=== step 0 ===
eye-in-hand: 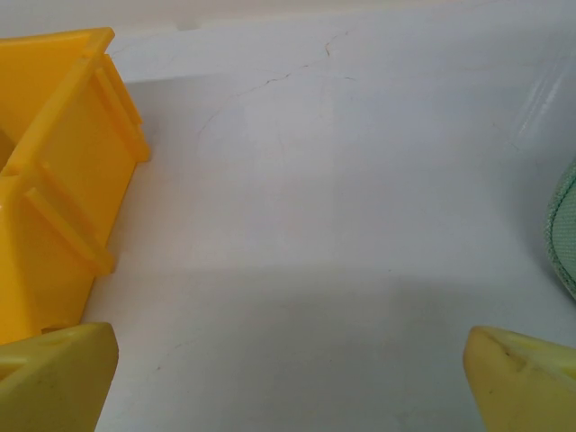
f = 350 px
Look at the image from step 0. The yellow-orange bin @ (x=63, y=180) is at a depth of 15.6 centimeters.
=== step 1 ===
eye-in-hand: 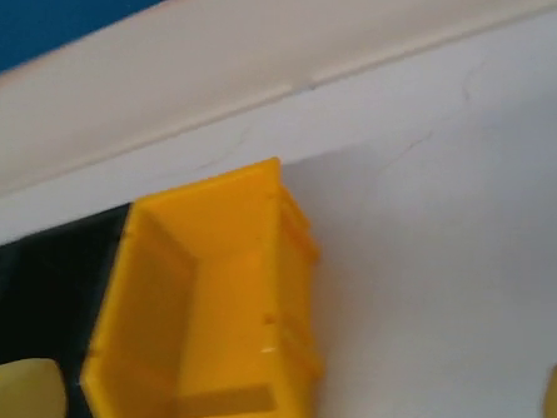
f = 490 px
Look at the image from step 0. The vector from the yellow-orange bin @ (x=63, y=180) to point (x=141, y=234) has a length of 5.9 centimeters.
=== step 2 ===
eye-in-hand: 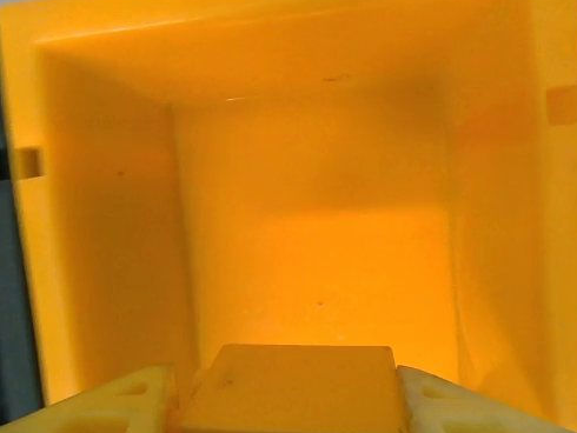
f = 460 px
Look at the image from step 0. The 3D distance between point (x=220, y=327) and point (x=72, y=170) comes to 10.3 centimeters.
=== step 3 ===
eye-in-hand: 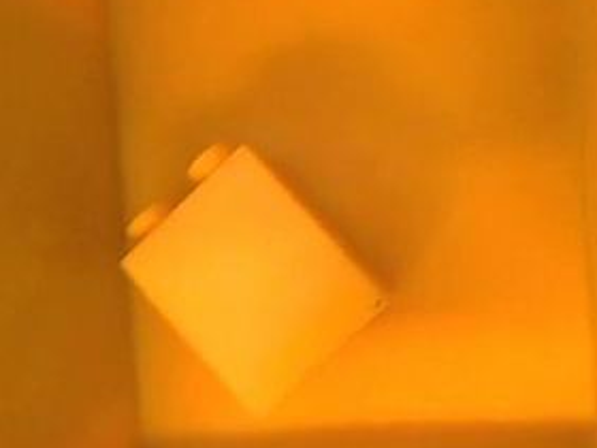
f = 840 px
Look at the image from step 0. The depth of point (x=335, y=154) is 23.3 centimeters.
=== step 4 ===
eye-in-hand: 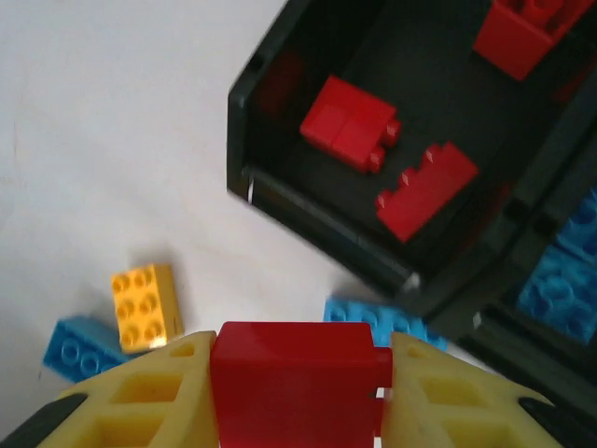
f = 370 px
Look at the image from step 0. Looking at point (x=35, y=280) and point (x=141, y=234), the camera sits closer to point (x=35, y=280).
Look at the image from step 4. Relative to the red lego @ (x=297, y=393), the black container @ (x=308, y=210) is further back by 10.2 centimeters.
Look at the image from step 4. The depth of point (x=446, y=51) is 20.4 centimeters.
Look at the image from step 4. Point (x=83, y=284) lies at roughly 25.4 centimeters from the camera.
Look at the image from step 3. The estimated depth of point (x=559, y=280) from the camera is 17.0 centimeters.
